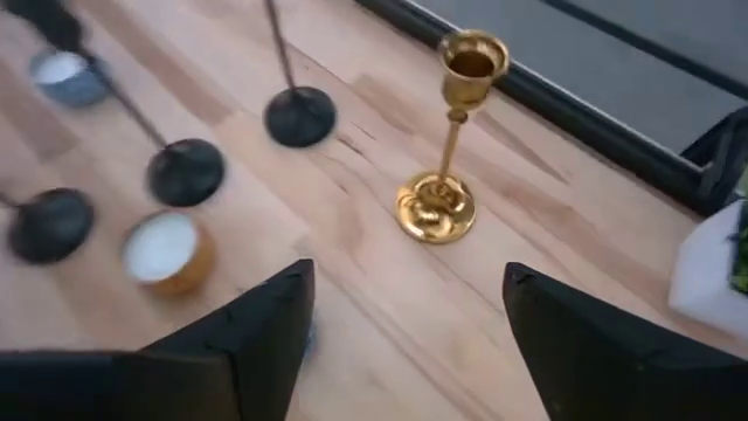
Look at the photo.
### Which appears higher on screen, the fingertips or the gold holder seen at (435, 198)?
The gold holder seen at (435, 198) is higher in the photo.

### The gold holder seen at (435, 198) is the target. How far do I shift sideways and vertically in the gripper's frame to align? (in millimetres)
Shift 37 millimetres right and 39 millimetres down.

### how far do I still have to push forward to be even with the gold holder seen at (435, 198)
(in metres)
0.188 metres.

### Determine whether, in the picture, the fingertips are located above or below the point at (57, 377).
In the picture, the fingertips are above the point at (57, 377).

